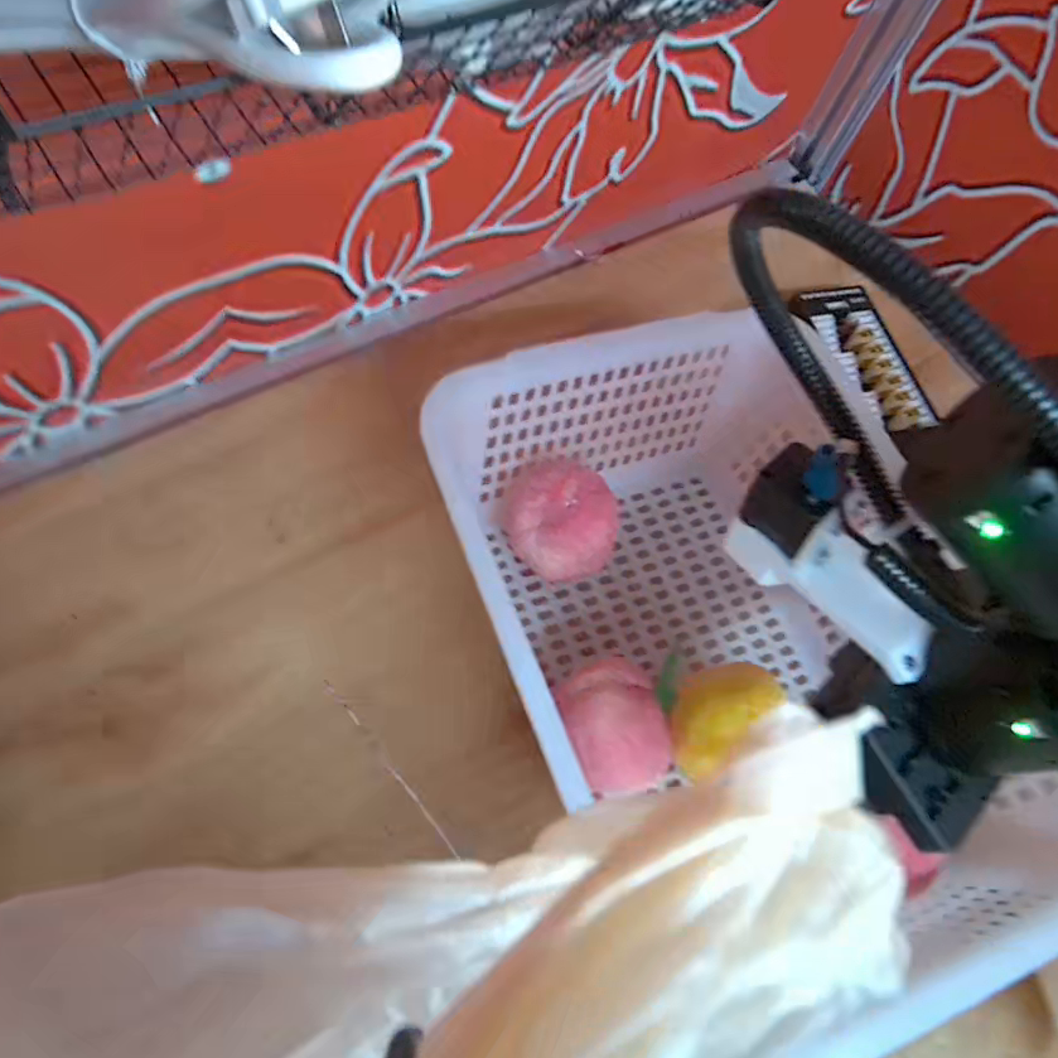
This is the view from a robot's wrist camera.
The real-world width of the pink fuzzy peach at (555, 506) is close to sixty-six millimetres.
In the depth comparison of the white basket and the yellow fruit, the closer one is the yellow fruit.
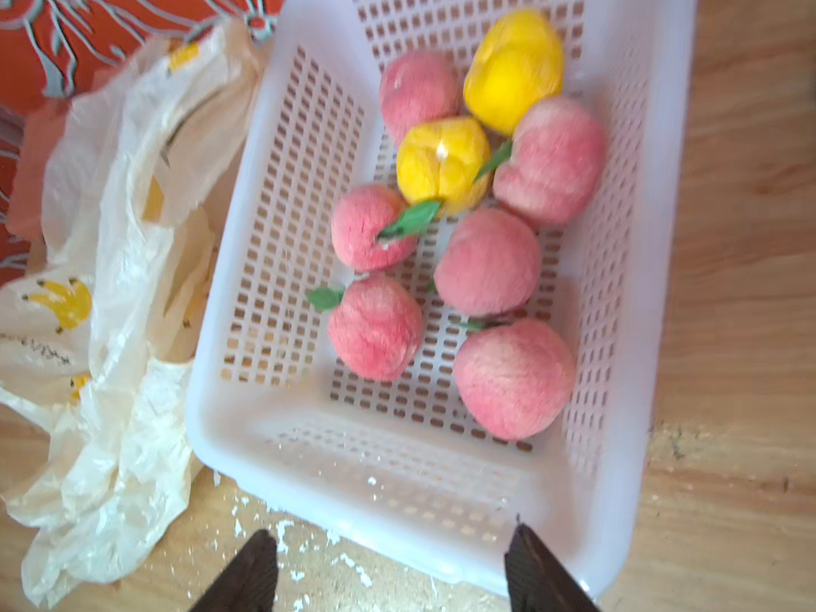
In the depth comparison of the white basket and the pink fuzzy peach at (514, 370), the closer one is the pink fuzzy peach.
